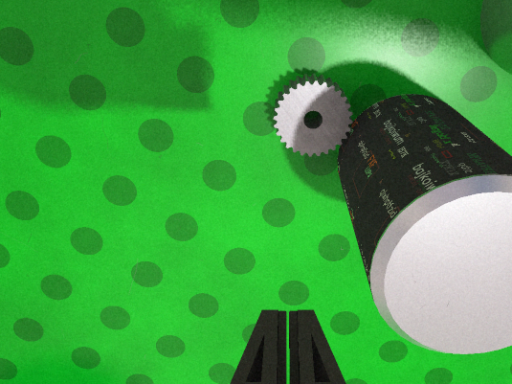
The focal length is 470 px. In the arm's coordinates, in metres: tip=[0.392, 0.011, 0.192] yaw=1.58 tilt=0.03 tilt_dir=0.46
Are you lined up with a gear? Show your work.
Gear: at (318, 126)
Spot straight below the gripper: (283, 137)
Offset right in the image ≈ 0.017 m
Offset up in the image ≈ 0.012 m
Image right, in the arm's axes = (cos(yaw), sin(yaw)) = (cos(1.58), sin(1.58)) = (-0.009, 1.000)
Image up, in the arm's axes = (-sin(yaw), cos(yaw)) = (-1.000, -0.009)
Move = offset right * image right + offset up * image up = 0.017 * (-0.009, 1.000) + 0.012 * (-1.000, -0.009) = (-0.012, 0.017) m
New position = tip + move = (0.392, 0.011) + (-0.012, 0.017) = (0.380, 0.028) m
Length of the move = sqrt((-0.012)^2 + 0.017^2) = 0.021 m
Lined up (within 0.02 m)? 0.021 >= 0.02, so no
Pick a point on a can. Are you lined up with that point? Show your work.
Can: at (455, 229)
Spot straight below the gripper: (283, 137)
Offset right in the image ≈ 0.055 m
Offset up in the image ≈ 0.007 m (measured in the arm's xy plane; from this camera angle, the point appears below the landing spot)
Image right, in the arm's axes = (cos(yaw), sin(yaw)) = (cos(1.58), sin(1.58)) = (-0.009, 1.000)
Image up, in the arm's axes = (-sin(yaw), cos(yaw)) = (-1.000, -0.009)
Move = offset right * image right + offset up * image up = 0.055 * (-0.009, 1.000) + 0.007 * (-1.000, -0.009) = (-0.007, 0.055) m
New position = tip + move = (0.392, 0.011) + (-0.007, 0.055) = (0.385, 0.066) m
Length of the move = sqrt((-0.007)^2 + 0.055^2) = 0.055 m
Lined up (within 0.02 m)? 0.055 >= 0.02, so no
